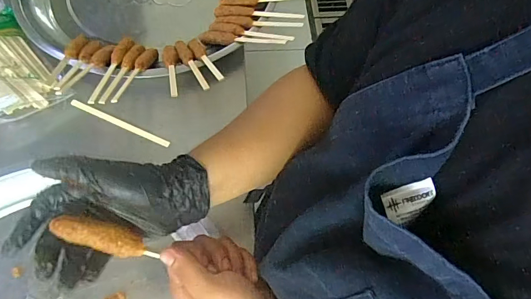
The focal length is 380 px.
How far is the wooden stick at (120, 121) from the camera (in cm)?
60.6
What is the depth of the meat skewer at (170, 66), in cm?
61.5
